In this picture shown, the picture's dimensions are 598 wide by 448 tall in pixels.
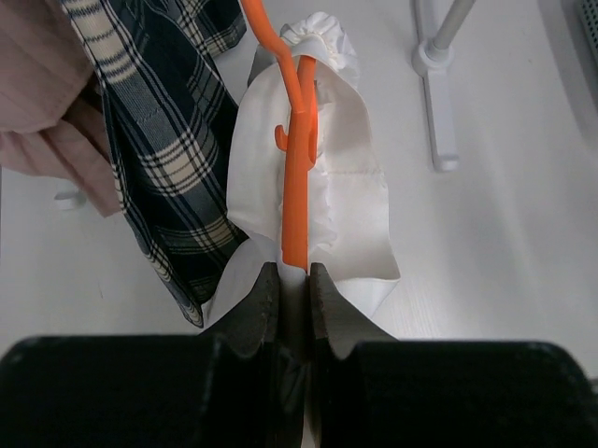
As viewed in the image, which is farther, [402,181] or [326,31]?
[402,181]

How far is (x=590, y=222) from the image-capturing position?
52.1 centimetres

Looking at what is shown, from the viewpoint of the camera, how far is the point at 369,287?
16.6 cm

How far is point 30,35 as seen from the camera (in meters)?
0.21

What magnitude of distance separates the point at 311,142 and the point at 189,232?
155 millimetres

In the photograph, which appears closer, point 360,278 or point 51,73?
point 360,278

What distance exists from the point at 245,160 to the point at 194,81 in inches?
4.26

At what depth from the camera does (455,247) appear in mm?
504

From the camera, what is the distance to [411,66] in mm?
565

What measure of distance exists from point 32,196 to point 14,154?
0.22m

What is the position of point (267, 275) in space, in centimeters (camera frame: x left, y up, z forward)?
(1.1, -1.8, 12.2)

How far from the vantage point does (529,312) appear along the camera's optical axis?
19.24 inches

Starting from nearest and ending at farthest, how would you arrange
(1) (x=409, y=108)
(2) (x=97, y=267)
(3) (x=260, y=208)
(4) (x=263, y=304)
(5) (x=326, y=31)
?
(4) (x=263, y=304) → (3) (x=260, y=208) → (5) (x=326, y=31) → (2) (x=97, y=267) → (1) (x=409, y=108)

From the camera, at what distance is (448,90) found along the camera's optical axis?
1.775 ft

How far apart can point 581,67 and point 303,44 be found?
61.9cm

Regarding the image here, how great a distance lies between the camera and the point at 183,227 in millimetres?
277

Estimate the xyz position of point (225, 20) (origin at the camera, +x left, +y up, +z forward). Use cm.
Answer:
(9.8, 26.9, 47.9)

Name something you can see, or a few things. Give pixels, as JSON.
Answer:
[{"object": "hanger", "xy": [297, 187]}]
